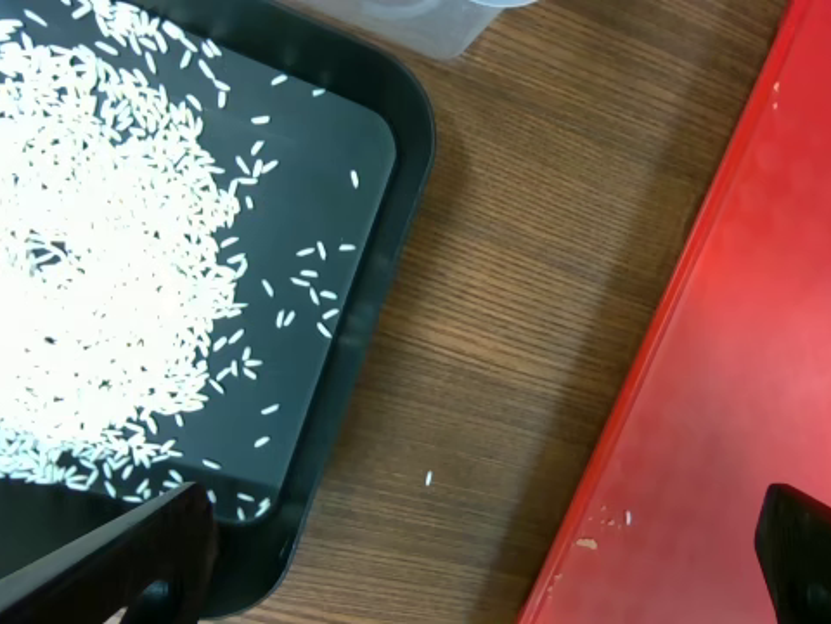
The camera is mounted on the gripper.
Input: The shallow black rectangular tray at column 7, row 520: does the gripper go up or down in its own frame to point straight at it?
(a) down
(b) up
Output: (a)
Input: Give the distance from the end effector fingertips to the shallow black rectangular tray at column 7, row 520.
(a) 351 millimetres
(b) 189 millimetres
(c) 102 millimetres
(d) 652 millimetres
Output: (b)
